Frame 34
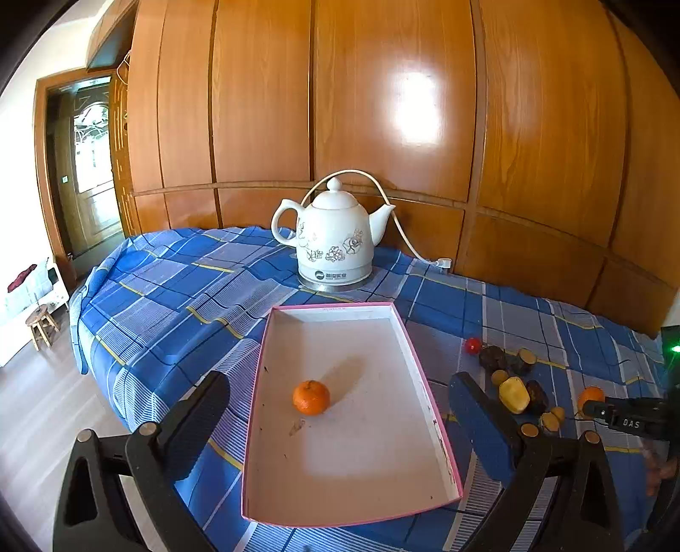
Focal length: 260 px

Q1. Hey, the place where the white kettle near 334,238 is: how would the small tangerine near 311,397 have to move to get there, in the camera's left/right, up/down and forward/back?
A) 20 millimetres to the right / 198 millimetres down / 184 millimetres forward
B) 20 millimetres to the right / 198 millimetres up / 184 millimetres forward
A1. B

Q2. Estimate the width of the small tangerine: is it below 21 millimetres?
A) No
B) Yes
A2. A

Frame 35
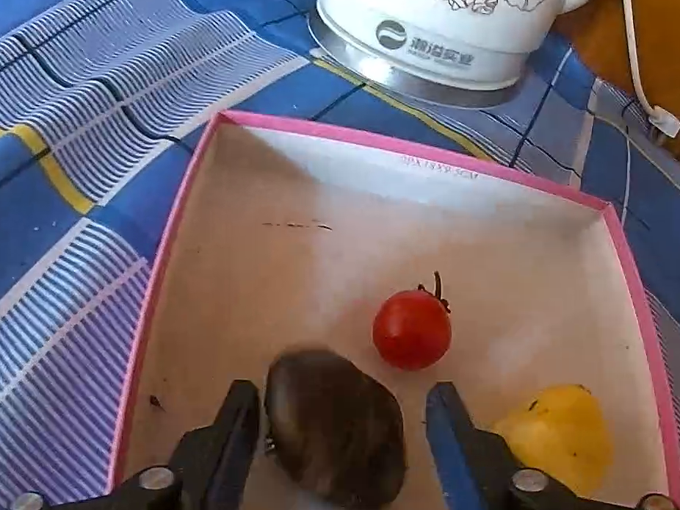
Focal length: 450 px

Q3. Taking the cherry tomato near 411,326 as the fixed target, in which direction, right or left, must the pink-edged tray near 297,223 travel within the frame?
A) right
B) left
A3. A

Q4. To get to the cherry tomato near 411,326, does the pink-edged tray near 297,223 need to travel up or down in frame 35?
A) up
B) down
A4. B

